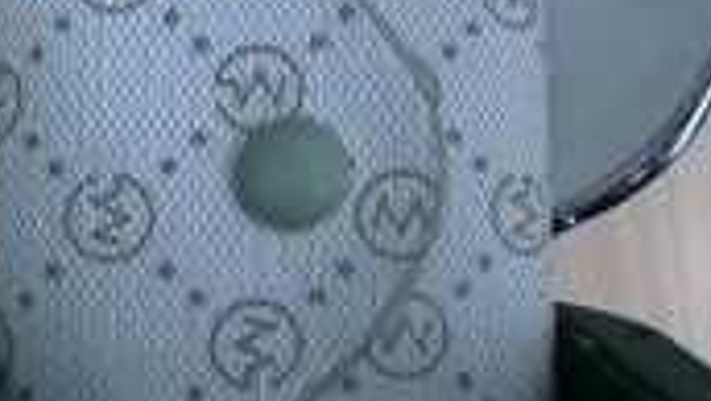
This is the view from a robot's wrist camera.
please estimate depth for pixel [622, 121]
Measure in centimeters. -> 15.8
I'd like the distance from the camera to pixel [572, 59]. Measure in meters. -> 0.169
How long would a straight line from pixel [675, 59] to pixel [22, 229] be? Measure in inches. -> 4.6
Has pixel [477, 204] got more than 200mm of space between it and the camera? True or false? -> false
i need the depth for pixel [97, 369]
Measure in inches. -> 2.8
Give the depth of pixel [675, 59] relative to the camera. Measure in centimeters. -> 15.6
